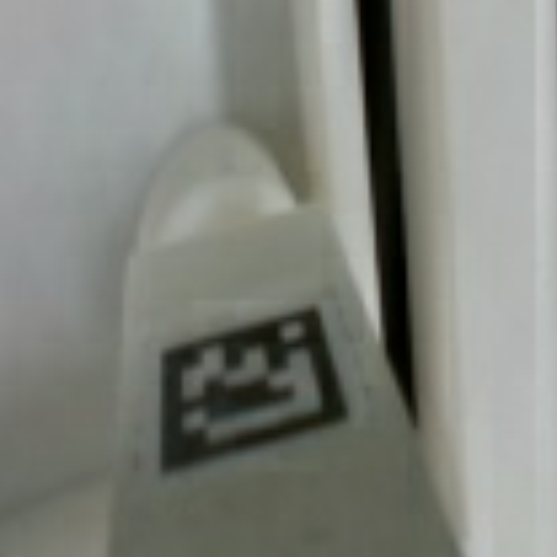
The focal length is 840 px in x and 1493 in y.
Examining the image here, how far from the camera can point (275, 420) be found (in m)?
0.10

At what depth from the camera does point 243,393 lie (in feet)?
0.33

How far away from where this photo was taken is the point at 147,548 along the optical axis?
3.40 inches

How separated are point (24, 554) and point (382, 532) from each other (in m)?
0.10

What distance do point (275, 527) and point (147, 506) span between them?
1.5 centimetres

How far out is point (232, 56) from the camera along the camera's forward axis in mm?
164

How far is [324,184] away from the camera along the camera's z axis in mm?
157

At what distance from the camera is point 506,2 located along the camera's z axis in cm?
14.2

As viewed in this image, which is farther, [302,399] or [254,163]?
[254,163]

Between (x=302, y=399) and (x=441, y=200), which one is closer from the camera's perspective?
(x=302, y=399)

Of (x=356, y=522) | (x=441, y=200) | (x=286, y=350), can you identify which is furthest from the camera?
(x=441, y=200)

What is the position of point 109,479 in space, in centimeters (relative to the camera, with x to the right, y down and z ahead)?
(-3.4, 2.3, 17.0)

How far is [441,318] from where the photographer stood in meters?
0.15

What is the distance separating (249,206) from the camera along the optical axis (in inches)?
5.85

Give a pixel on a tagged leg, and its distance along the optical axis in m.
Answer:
(270, 473), 0.090 m

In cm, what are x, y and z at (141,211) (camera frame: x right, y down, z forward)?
(-2.7, -0.7, 16.5)

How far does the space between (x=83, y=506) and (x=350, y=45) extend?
72 millimetres

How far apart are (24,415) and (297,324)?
0.08m
